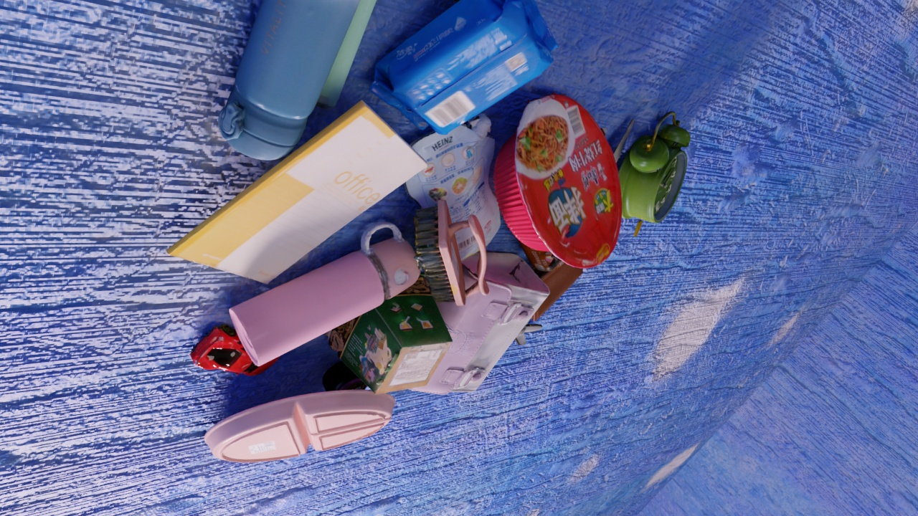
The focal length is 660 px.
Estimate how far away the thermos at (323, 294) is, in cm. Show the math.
Edges: (241, 343), (410, 244)
True size across the line of sight ≈ 20.5 cm
Size in the image = √((410 − 241)² + (343 − 244)²) = 196 px
Distance = focal length × true size ÷ size in the image = 660 × 20.5 ÷ 196 = 69.0 cm
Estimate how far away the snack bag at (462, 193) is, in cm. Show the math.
Edges: (454, 128), (464, 258)
True size across the line of sight ≈ 14.3 cm
Size in the image = √((464 − 454)² + (258 − 128)²) = 130 px
Distance = focal length × true size ÷ size in the image = 660 × 14.3 ÷ 130 = 72.6 cm
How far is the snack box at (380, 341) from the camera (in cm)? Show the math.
Edges: (324, 389), (442, 318)
True size across the line of sight ≈ 16.4 cm
Size in the image = √((442 − 324)² + (389 − 318)²) = 138 px
Distance = focal length × true size ÷ size in the image = 660 × 16.4 ÷ 138 = 78.4 cm
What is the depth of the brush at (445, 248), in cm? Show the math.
Edges: (445, 201), (456, 305)
True size across the line of sight ≈ 11.4 cm
Size in the image = √((456 − 445)² + (305 − 201)²) = 105 px
Distance = focal length × true size ÷ size in the image = 660 × 11.4 ÷ 105 = 71.7 cm
